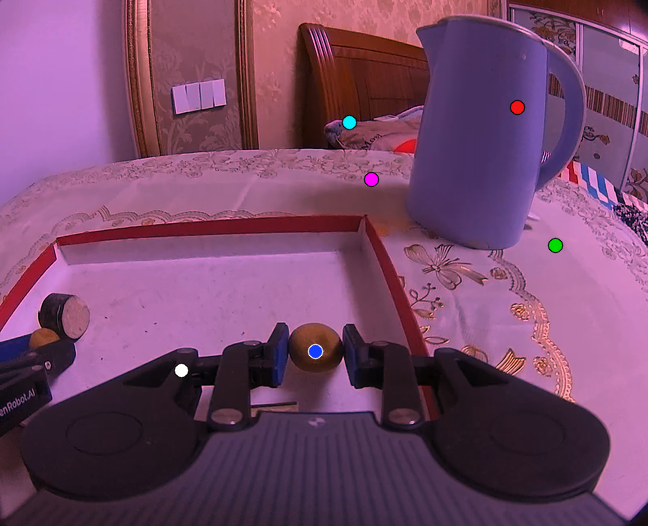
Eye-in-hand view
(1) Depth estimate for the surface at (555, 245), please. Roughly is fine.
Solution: Around 283 mm.
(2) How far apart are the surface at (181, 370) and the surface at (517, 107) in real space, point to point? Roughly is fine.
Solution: ~311 mm
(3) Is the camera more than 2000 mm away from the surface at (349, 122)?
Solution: No.
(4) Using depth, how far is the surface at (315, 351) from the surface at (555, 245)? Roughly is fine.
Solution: About 338 mm.
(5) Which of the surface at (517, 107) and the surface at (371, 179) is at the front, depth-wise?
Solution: Pretty sure it's the surface at (517, 107).
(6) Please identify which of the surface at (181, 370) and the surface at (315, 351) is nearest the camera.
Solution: The surface at (181, 370) is closer.
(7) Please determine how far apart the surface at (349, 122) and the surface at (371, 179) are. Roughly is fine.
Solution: Just about 763 mm.
